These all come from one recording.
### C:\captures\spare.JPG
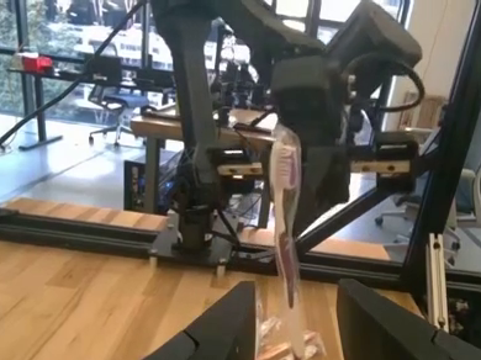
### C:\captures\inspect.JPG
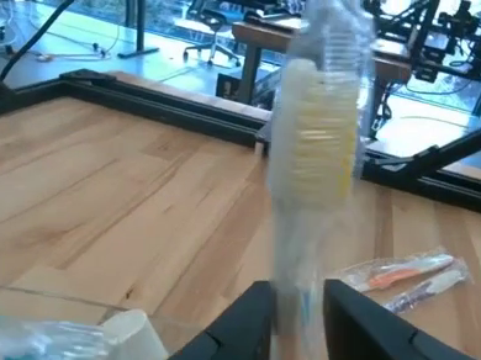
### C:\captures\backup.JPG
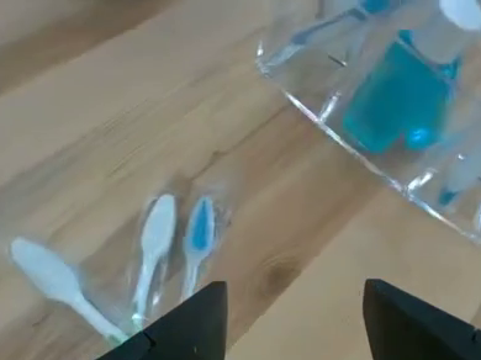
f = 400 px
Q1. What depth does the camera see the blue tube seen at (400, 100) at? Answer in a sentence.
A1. The blue tube seen at (400, 100) appears at a camera distance of 8.6 in.

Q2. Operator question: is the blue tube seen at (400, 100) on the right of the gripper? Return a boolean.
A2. true

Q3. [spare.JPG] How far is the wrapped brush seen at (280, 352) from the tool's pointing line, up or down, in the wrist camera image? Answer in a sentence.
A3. In end-effector coordinates, the vertical delta from the gripper's pointing axis to the wrapped brush seen at (280, 352) is 9.5 in down.

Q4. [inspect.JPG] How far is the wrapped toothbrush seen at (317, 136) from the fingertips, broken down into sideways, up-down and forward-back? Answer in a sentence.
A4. The three-part move needed to put the fingertips on the wrapped toothbrush seen at (317, 136) is 0.1 in right, 1.7 in up and 0.2 in back.

